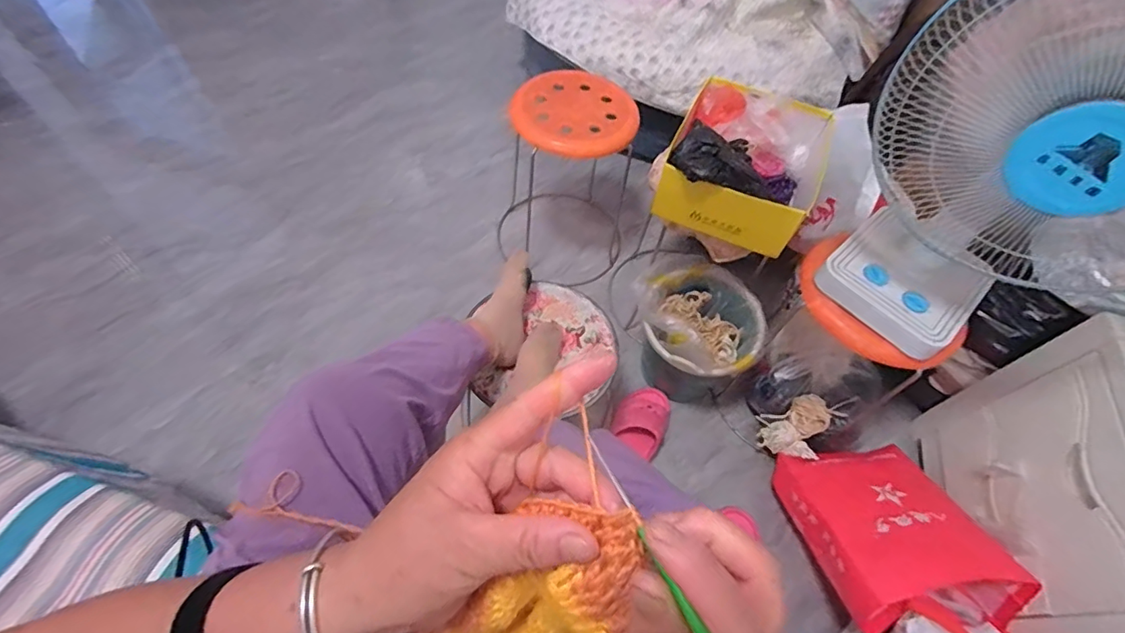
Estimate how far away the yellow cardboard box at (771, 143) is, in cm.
90.9
